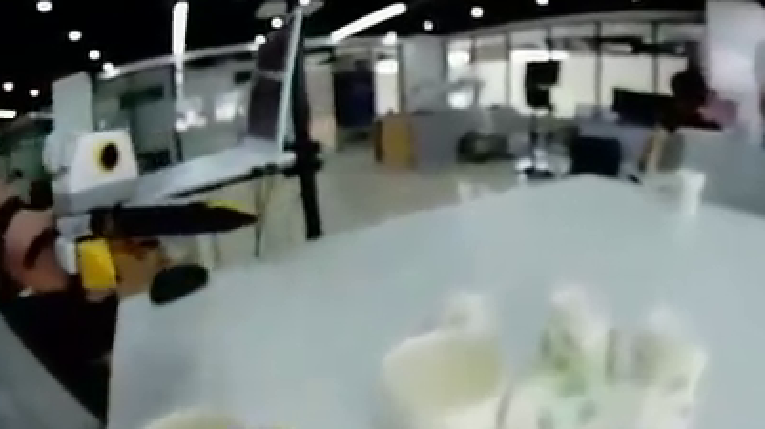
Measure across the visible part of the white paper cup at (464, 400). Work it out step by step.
Physical size ≈ 5.8 cm
Opposite edges: (406, 424), (504, 385)
Apparent size = sqrt((504 - 406)^2 + (424 - 385)^2) = 105 px
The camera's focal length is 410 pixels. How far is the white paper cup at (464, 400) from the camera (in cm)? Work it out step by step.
Distance from the camera = focal length * physical size / apparent size = 410 * 5.8 / 105 = 22.6 cm
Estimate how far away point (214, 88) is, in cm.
491.2
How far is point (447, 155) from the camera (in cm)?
542.0
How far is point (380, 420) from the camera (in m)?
0.290
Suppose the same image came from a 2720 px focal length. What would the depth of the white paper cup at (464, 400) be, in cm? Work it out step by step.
Distance from the camera = focal length * physical size / apparent size = 2720 * 5.8 / 105 = 150.2 cm
